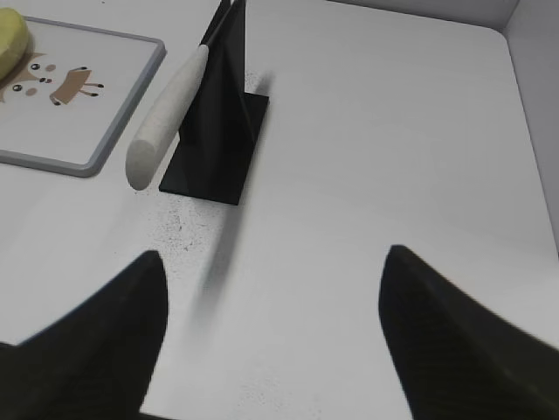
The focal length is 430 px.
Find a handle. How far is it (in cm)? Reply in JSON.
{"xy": [148, 148], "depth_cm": 25.8}
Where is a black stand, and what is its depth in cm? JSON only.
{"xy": [220, 129], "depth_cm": 40.8}
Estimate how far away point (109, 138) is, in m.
0.444
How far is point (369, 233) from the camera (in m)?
0.409
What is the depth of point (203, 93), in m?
0.325
